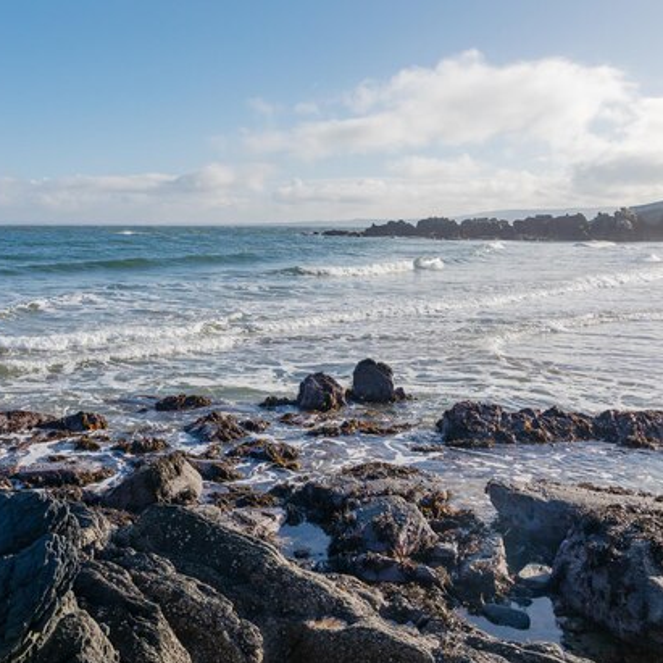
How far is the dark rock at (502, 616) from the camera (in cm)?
524.0
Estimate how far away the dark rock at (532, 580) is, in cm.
578.9
